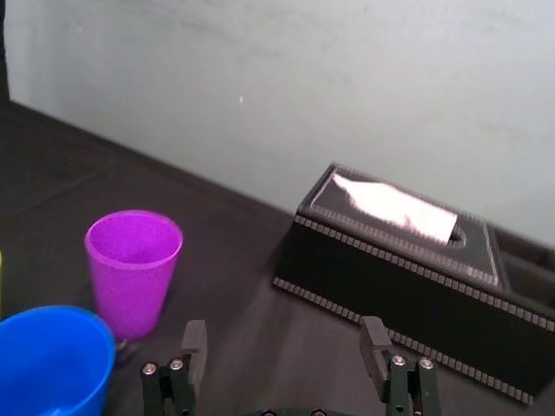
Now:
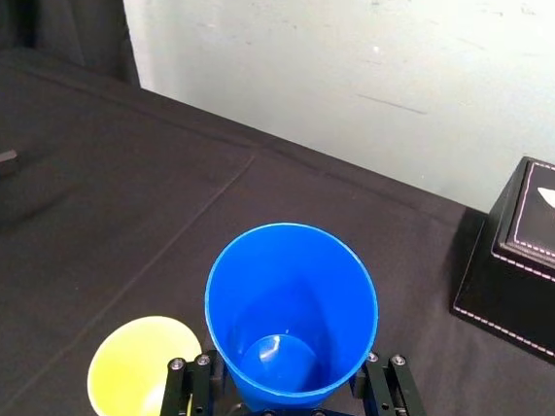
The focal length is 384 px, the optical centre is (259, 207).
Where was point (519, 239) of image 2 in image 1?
[315, 204]
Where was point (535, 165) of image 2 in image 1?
[338, 167]
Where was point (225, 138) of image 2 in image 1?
[88, 146]
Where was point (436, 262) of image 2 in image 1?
[267, 252]
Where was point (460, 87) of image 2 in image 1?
[307, 136]
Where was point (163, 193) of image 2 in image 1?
[7, 181]
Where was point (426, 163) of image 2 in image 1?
[284, 204]
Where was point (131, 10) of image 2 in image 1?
[15, 39]
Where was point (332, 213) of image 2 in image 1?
[180, 210]
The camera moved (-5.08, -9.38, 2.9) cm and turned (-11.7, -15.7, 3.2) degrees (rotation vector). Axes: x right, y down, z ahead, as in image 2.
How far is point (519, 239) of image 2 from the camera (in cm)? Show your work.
Same point in image 1: (315, 204)
Lens distortion: small
Corrected for the turn = (315, 204) rotated by (11.7, 15.7, -3.2) degrees = (431, 114)
Disparity in y = 114 − 239 = -125 px
Pixels from centre = 114 − 207 = -93 px
Depth = (focal length × move down − pixels from centre × move ahead) / disparity = (384 × (-9.38) − (-93) × 2.9) / (-125) = (-3601.92 − (-269.7)) / (-125) = -3332.22 / (-125) = 26.7 cm
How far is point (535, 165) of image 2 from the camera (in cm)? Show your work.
Same point in image 1: (338, 167)
Lens distortion: small
Corrected for the turn = (338, 167) rotated by (11.7, 15.7, -3.2) degrees = (460, 67)
Disparity in y = 67 − 165 = -98 px
Pixels from centre = 67 − 207 = -140 px
Depth = (focal length × move down − pixels from centre × move ahead) / disparity = (384 × (-9.38) − (-140) × 2.9) / (-98) = (-3601.92 − (-406)) / (-98) = -3195.92 / (-98) = 32.6 cm
